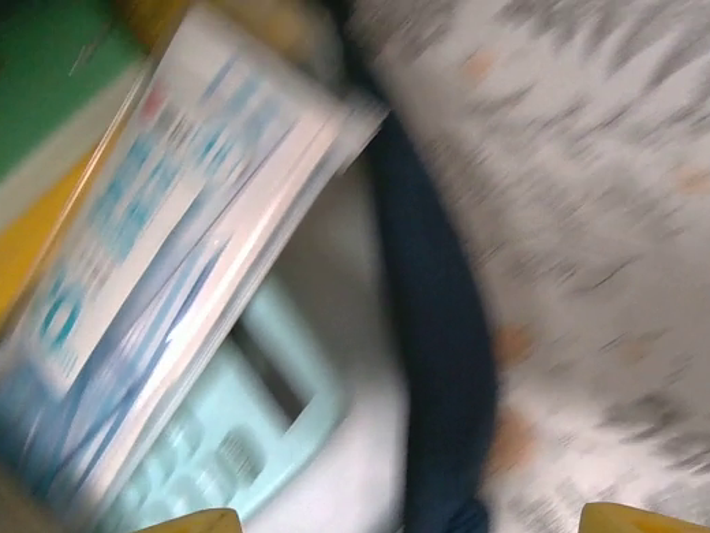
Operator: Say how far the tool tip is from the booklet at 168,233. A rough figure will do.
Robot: 13 cm
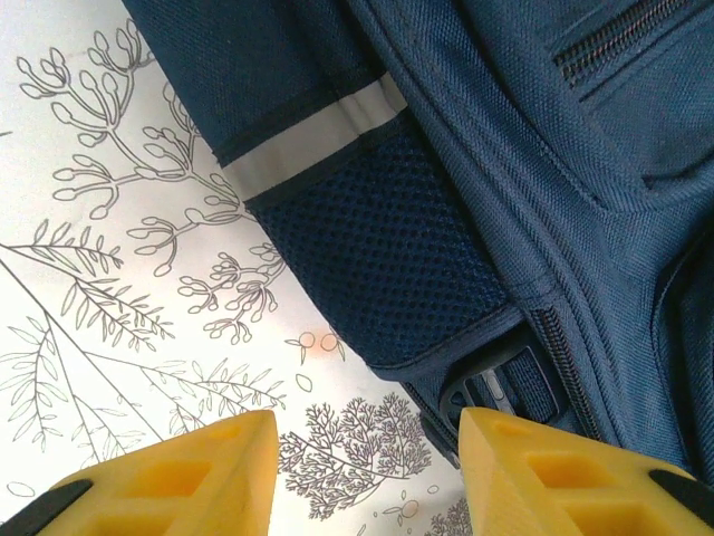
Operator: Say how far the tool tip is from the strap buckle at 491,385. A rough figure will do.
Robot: 5 cm
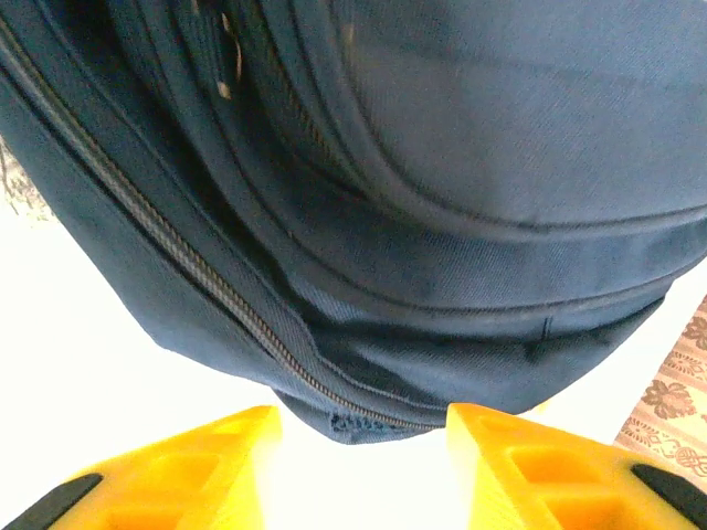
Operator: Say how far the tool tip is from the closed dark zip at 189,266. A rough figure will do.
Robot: 5 cm
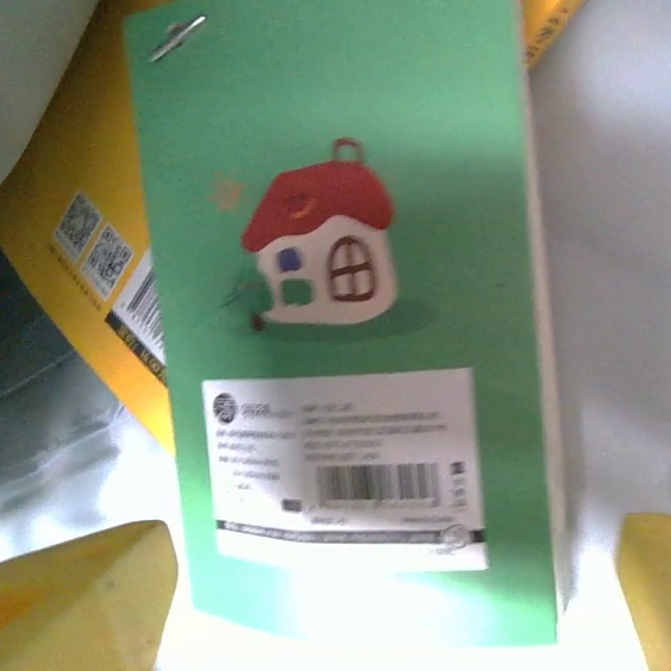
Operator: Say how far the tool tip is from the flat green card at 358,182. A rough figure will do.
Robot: 7 cm
